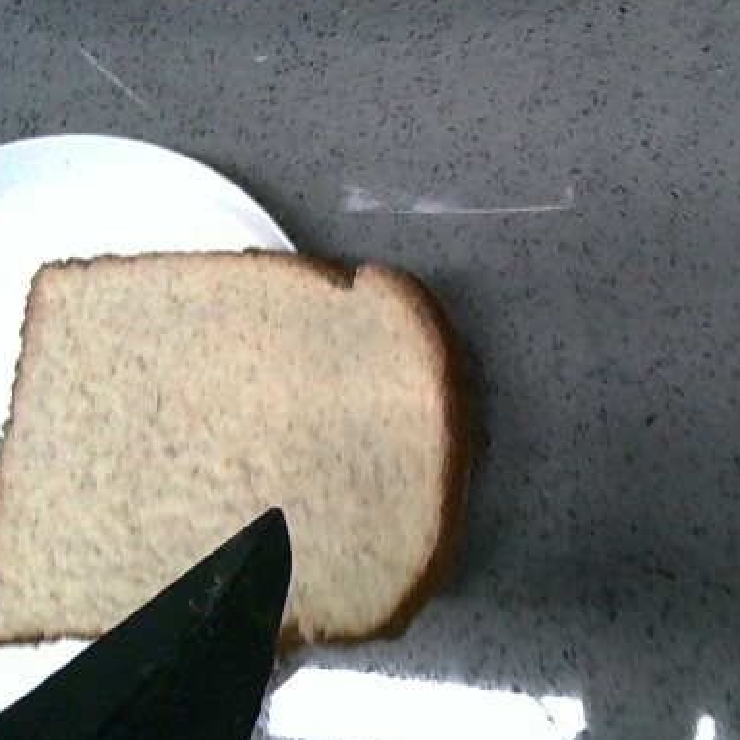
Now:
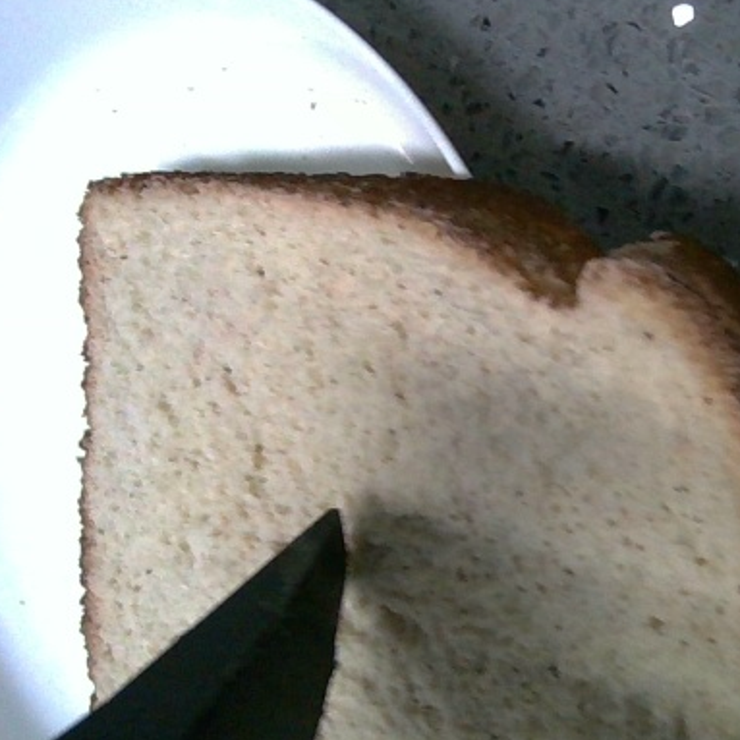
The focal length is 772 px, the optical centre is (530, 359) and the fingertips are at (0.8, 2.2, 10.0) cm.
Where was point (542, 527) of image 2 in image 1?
[333, 391]
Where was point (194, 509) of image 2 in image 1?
[101, 448]
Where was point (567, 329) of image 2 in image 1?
[347, 298]
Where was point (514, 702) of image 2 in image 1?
[317, 482]
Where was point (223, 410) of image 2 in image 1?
[134, 382]
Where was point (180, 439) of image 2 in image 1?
[95, 407]
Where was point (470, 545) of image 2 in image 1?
[295, 411]
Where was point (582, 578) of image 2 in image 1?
[353, 410]
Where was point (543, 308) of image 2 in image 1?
[337, 290]
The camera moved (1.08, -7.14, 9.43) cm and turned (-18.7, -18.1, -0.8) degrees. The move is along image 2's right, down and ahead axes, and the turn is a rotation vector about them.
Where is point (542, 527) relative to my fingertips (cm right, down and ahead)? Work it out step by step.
Match in image 1: (333, 391)
Lens distortion: small
Corrected for the turn = (333, 391) rotated by (18.7, 18.1, 0.8) degrees = (582, 132)
Shift in y = 132 - 527 = -395 px
Pixels from centre = 132 - 359 = -227 px
Depth = (focal length * move down - pixels from centre * move ahead) / shift = (772 * (-7.14) - (-227) * 9.43) / (-395) = (-5512.08 - (-2140.61)) / (-395) = -3371.47 / (-395) = 8.5 cm
Right of the camera = (x - centre x) * depth / focal length = (542 - 530) * 8.5 / 772 = 0.1 cm
Down from the camera = (y - centre y) * depth / focal length = (527 - 359) * 8.5 / 772 = 1.8 cm
Offset = (right, down, depth) - fingertips = (0.1, 1.8, 8.5) - (0.8, 2.2, 10.0) = (-0.7, -0.4, -1.5) cm
Between the fingers? maybe
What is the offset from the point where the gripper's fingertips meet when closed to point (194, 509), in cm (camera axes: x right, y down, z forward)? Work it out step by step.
Match in image 1: (101, 448)
Lens distortion: small
Corrected for the turn = (101, 448) rotated by (18.7, 18.1, 0.8) degrees = (378, 191)
Shift in y = 191 - 509 = -318 px
Pixels from centre = 191 - 359 = -168 px
Depth = (focal length * move down - pixels from centre * move ahead) / shift = (772 * (-7.14) - (-168) * 9.43) / (-318) = (-5512.08 - (-1584.24)) / (-318) = -3927.84 / (-318) = 12.4 cm
Right of the camera = (x - centre x) * depth / focal length = (194 - 530) * 12.4 / 772 = -5.4 cm
Down from the camera = (y - centre y) * depth / focal length = (509 - 359) * 12.4 / 772 = 2.4 cm
Offset = (right, down, depth) - fingertips = (-5.4, 2.4, 12.4) - (0.8, 2.2, 10.0) = (-6.2, 0.2, 2.4) cm
Between the fingers? no
